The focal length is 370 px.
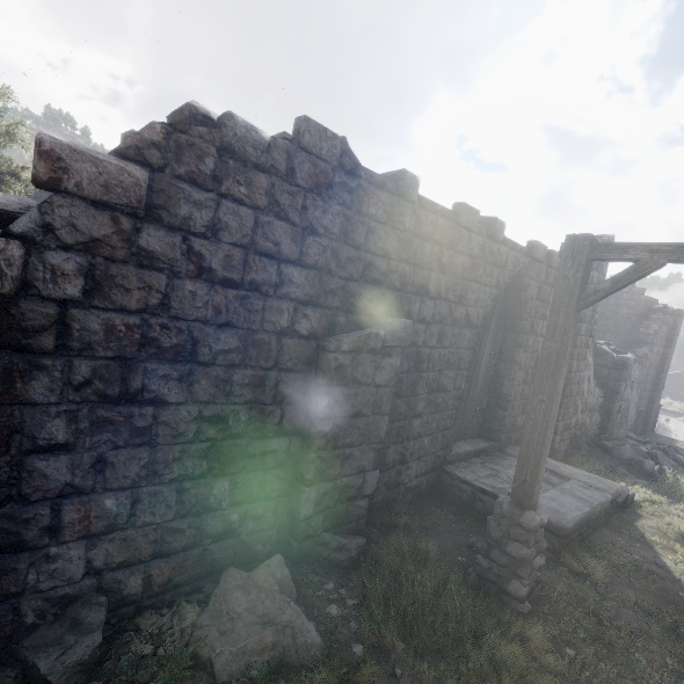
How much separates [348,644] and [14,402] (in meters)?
3.85

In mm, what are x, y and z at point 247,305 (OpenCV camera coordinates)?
(-1001, -389, 4018)

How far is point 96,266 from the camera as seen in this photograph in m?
3.12

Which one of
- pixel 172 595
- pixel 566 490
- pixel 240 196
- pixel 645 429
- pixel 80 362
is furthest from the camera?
pixel 645 429

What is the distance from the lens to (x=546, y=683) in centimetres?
347

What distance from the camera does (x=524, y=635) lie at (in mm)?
4102

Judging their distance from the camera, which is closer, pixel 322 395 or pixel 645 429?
pixel 322 395

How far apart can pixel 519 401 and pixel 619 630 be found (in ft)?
17.2

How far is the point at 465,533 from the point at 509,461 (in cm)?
274

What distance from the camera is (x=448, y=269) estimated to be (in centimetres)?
616

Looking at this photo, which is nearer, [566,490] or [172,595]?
[172,595]

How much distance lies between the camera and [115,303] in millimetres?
3244

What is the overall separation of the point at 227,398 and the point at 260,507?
154 centimetres

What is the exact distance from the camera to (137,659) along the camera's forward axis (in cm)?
332

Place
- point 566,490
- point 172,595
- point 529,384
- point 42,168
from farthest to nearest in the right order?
point 529,384 → point 566,490 → point 172,595 → point 42,168

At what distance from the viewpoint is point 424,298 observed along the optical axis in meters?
5.92

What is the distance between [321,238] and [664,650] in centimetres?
651

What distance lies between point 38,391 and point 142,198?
1.77 meters

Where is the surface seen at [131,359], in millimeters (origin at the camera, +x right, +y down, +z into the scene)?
(-1882, 163, 3396)

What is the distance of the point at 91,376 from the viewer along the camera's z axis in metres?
3.22

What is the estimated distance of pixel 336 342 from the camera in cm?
457

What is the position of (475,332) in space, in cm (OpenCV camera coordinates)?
(264, -19, 719)
